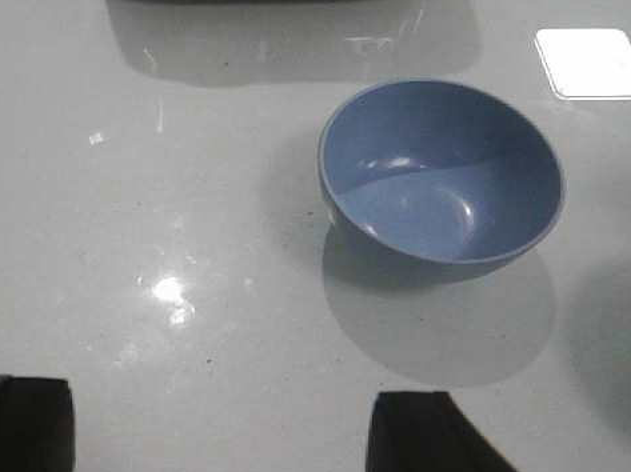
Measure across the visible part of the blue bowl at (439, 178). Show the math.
Physical size: about 13.2 cm
Edges: (320, 149), (561, 202)
Apparent size = sqrt((561 - 320)^2 + (202 - 149)^2) = 247 px
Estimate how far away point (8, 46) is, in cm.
49.8
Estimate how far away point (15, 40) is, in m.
0.502
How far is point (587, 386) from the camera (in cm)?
35.6
